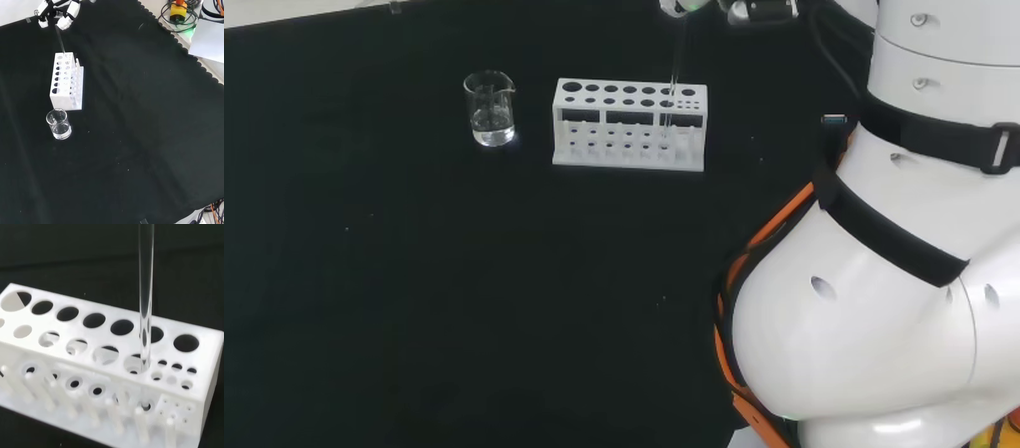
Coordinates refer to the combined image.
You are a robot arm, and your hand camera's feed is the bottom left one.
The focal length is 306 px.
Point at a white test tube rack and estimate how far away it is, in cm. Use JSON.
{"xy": [205, 375], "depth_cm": 23.7}
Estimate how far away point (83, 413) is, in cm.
31.6
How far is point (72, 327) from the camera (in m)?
0.28
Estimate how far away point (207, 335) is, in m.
0.26
